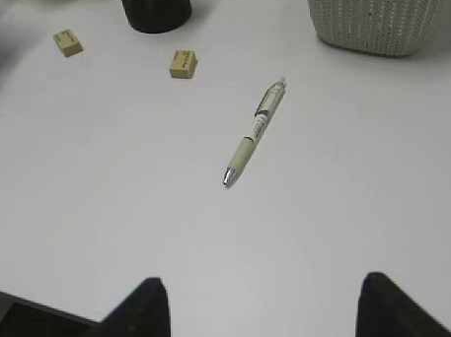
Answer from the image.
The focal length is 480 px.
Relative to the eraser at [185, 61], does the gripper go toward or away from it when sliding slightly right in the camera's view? away from
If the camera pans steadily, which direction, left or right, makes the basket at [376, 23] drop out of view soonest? left
